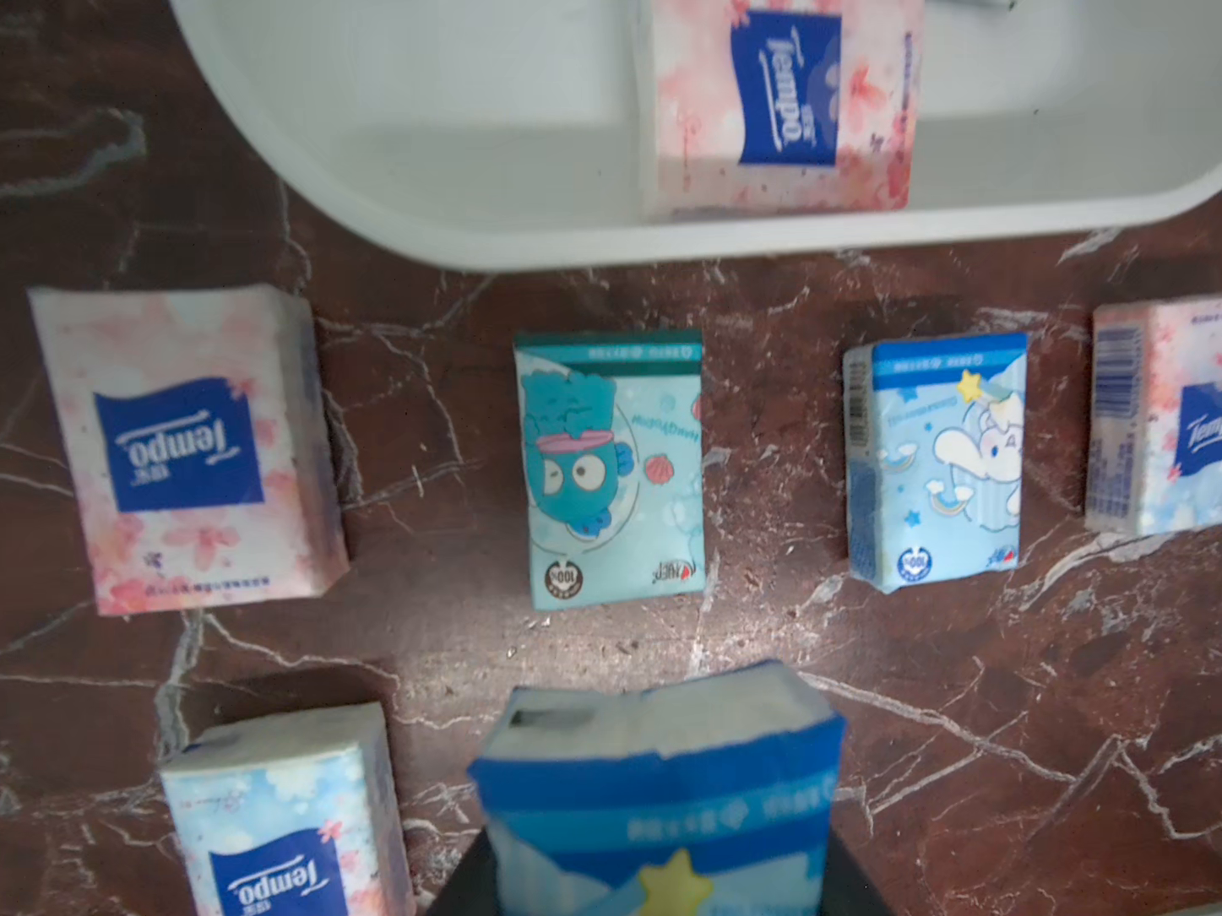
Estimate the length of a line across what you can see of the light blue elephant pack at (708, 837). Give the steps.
Real size: about 4.3 cm
Endpoints: (491, 837), (827, 837)
Apparent size = 827 - 491 = 336 px
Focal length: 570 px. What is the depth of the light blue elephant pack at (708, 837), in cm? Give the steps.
Depth = focal length * real size / apparent size = 570 * 4.3 / 336 = 7.3 cm
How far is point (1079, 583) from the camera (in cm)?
23.0
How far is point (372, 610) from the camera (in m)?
0.18
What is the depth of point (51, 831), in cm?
17.7
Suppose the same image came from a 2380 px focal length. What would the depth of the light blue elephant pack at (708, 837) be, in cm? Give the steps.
Depth = focal length * real size / apparent size = 2380 * 4.3 / 336 = 30.5 cm
